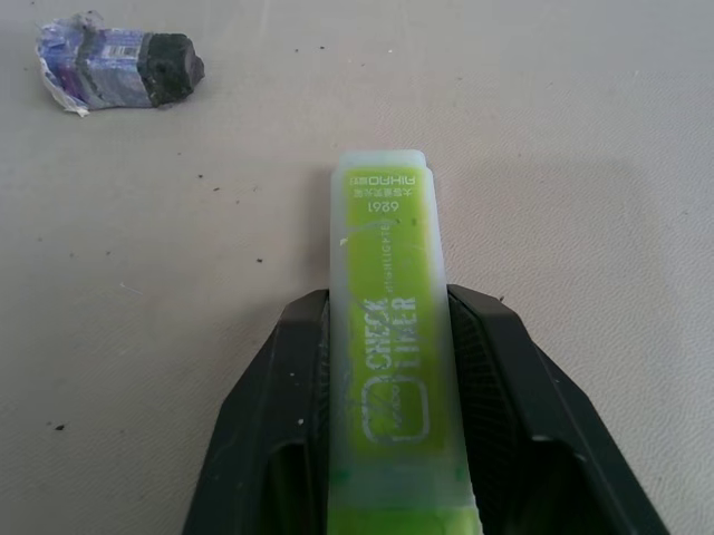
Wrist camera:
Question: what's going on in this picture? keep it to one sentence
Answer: a black gripper is holding a green highlighter over a pale surface with dark specks, and a small worn object in a torn purple-blue wrapper lies nearby.

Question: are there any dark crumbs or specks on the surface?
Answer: yes, there are some small dark specks scattered on it.

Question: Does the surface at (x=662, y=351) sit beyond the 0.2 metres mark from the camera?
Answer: No

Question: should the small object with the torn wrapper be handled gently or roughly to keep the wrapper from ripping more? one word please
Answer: gently

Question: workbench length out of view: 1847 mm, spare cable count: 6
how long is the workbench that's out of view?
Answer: 1847 mm

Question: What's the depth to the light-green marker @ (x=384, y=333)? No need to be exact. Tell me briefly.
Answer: Depth: 0.08 metres.

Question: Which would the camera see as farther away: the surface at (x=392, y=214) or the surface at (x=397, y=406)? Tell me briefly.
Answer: The surface at (x=392, y=214), it's more distant.

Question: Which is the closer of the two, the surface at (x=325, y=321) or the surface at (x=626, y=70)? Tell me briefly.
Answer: Should be the surface at (x=325, y=321).

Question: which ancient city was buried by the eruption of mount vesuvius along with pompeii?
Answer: herculaneum

